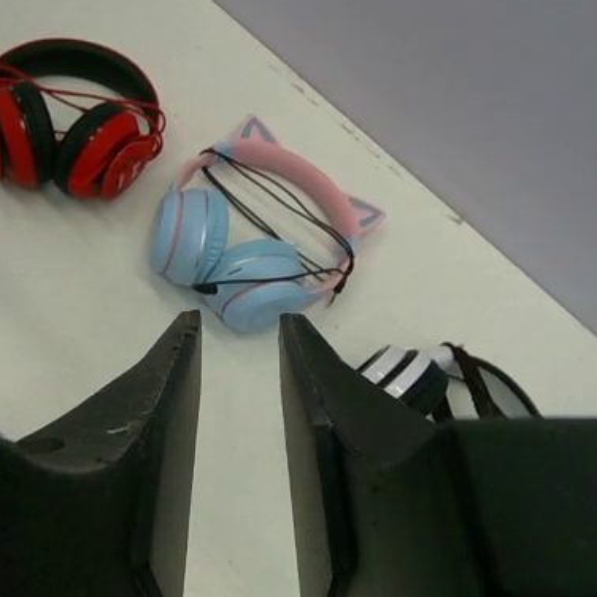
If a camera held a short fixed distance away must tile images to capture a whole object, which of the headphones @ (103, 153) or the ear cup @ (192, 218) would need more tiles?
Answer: The headphones.
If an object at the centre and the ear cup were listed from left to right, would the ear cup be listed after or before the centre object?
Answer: Before.
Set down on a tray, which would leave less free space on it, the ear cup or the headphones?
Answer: The headphones.
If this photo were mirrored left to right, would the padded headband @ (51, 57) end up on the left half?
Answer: No.
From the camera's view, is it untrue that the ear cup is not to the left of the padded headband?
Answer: No.
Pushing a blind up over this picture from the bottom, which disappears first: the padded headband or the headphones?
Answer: The headphones.
